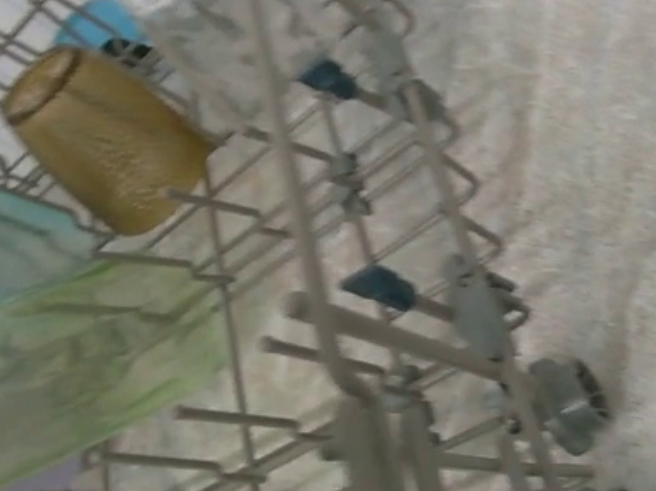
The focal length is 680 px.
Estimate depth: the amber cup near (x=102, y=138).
31.6 cm.
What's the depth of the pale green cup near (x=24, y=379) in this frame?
25.8 cm.
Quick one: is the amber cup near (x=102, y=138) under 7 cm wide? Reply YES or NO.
NO.
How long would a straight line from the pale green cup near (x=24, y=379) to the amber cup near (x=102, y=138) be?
12.1 cm.
